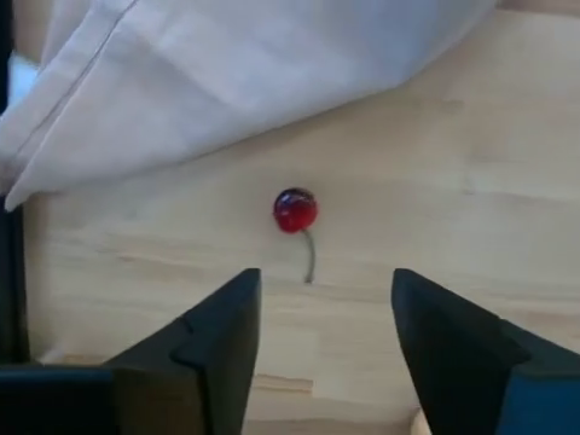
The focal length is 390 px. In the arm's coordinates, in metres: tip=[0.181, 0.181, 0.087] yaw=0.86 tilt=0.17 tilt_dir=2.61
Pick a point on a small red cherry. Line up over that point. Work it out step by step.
Small red cherry: at (294, 210)
Spot straight below the gripper: (324, 220)
Gap right in the picture ≈ -0.016 m
Gap up in the picture ≈ 0.009 m
Picture right, in the arm's axes = (cos(yaw), sin(yaw)) = (cos(0.86), sin(0.86)) = (0.652, 0.758)
Picture up, in the arm's axes = (-sin(yaw), cos(yaw)) = (-0.758, 0.652)
Move = gap right · picture right + gap up · picture up = -0.016 · (0.652, 0.758) + 0.009 · (-0.758, 0.652) = (-0.017, -0.006) m
Target = tip + move = (0.181, 0.181) + (-0.017, -0.006) = (0.164, 0.175) m
Distance to move = √((-0.017)² + (-0.006)²) = 0.018 m
Already lined up (within 0.02 m)? 0.018 < 0.02, so yes
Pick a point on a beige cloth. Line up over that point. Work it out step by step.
Beige cloth: at (173, 76)
Spot straight below the gripper: (324, 220)
Gap right in the picture ≈ -0.070 m
Gap up in the picture ≈ 0.073 m
Picture right, in the arm's axes = (cos(yaw), sin(yaw)) = (cos(0.86), sin(0.86)) = (0.652, 0.758)
Picture up, in the arm's axes = (-sin(yaw), cos(yaw)) = (-0.758, 0.652)
Move = gap right · picture right + gap up · picture up = -0.070 · (0.652, 0.758) + 0.073 · (-0.758, 0.652) = (-0.101, -0.005) m
Target = tip + move = (0.181, 0.181) + (-0.101, -0.005) = (0.080, 0.176) m
Distance to move = √((-0.101)² + (-0.005)²) = 0.101 m
Already lined up (within 0.02 m)? 0.101 ≥ 0.02, so no
